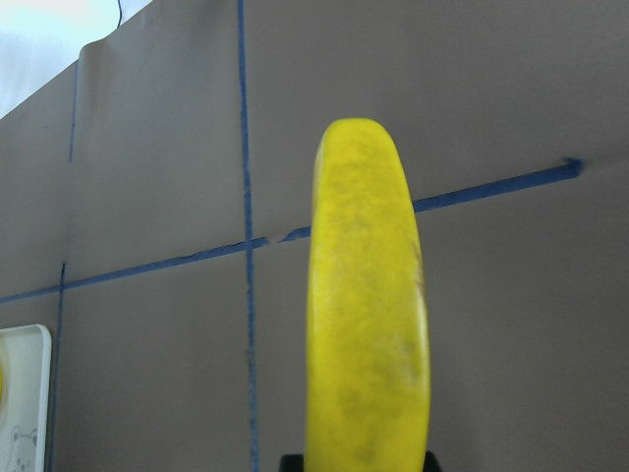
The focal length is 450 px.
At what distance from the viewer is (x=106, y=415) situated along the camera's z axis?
0.58 m

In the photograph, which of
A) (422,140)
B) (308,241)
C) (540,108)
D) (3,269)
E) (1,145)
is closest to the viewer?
(540,108)

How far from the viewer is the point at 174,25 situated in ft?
2.06

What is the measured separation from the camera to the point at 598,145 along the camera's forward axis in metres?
0.30

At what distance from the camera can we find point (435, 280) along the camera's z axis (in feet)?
1.16

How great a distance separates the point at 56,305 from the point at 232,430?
414 millimetres

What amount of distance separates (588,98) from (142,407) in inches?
21.34

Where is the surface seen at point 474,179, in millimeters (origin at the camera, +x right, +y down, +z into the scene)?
(121, -42, 347)

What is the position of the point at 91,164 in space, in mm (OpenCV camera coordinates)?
(-348, -109, 706)

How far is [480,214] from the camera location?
0.34 meters

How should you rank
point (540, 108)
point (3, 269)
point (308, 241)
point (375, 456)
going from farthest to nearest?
point (3, 269), point (308, 241), point (540, 108), point (375, 456)

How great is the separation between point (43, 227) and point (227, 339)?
19.35 inches

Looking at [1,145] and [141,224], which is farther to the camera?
[1,145]

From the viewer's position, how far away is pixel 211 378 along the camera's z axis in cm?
47.9

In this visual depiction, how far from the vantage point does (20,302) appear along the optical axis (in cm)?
78.1

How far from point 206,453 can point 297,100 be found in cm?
37.5

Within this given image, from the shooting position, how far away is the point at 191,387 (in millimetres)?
496

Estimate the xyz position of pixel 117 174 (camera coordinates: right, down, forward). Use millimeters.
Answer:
(-286, -87, 656)

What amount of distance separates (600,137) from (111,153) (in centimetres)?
62.0

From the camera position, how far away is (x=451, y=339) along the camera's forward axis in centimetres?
33.9

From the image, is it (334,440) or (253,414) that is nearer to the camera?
(334,440)

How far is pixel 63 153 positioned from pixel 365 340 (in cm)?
81.2

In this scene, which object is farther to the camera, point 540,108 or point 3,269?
point 3,269
